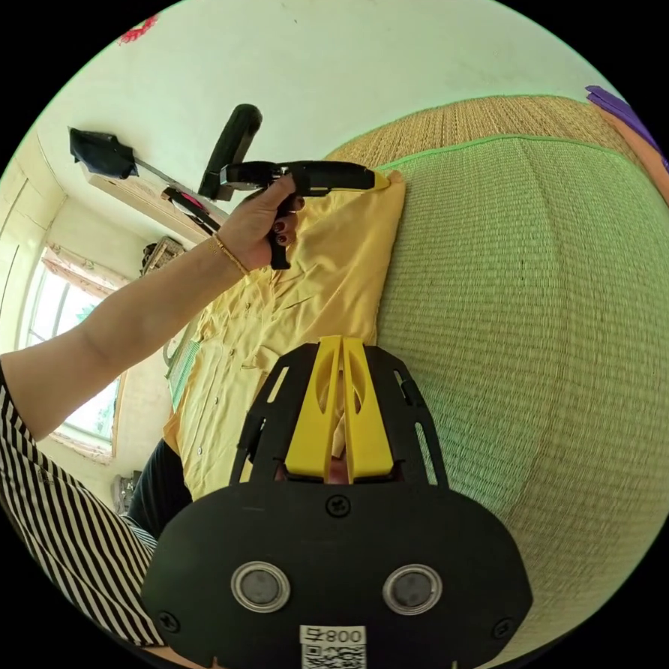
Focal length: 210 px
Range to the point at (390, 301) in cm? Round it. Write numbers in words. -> twenty-four centimetres
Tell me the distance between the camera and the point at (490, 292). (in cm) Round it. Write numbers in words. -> seventeen centimetres
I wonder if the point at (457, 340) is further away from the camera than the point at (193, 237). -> no
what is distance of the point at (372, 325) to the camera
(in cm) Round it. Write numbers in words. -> twenty-three centimetres
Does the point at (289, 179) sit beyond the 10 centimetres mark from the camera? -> yes
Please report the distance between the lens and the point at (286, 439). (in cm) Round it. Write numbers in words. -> seven centimetres
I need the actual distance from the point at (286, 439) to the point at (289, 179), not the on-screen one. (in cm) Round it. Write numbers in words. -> twenty-six centimetres
